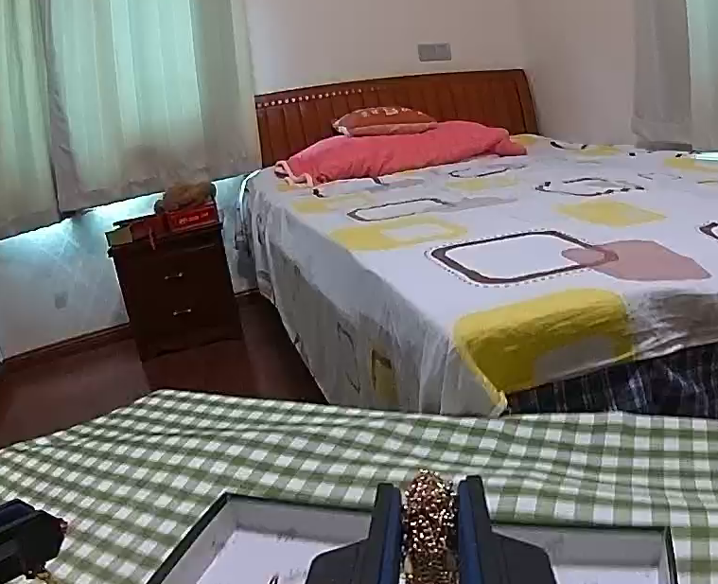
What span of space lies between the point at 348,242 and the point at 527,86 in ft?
7.184

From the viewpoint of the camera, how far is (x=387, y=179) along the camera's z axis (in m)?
1.918

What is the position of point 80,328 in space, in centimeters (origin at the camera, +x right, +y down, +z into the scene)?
(-128.2, 13.7, 244.5)

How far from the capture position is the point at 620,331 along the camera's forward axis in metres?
0.603

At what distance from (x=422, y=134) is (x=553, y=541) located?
2.061 metres

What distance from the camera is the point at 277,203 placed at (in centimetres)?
175.6

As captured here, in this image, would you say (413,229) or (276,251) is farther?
(276,251)

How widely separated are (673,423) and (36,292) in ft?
8.430

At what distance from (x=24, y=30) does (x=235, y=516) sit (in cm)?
237.9

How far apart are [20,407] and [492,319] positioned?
2.077 metres

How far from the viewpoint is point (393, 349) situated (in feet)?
2.441

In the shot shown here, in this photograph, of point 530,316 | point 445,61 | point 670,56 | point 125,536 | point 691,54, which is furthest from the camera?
point 445,61

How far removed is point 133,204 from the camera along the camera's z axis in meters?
2.385

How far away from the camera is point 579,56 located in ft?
7.654

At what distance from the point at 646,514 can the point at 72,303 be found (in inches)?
100.50

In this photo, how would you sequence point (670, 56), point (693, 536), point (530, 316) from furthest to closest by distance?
point (670, 56)
point (530, 316)
point (693, 536)

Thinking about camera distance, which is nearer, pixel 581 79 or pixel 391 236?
pixel 391 236

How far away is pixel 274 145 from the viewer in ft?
8.102

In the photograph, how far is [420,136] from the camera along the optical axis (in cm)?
222.3

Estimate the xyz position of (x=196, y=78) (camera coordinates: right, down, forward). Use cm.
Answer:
(-70.4, -91.7, 229.2)

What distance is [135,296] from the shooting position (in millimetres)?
2142

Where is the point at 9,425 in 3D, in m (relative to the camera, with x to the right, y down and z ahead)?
(-1.316, 0.447, 1.836)

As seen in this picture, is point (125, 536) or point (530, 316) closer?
point (125, 536)
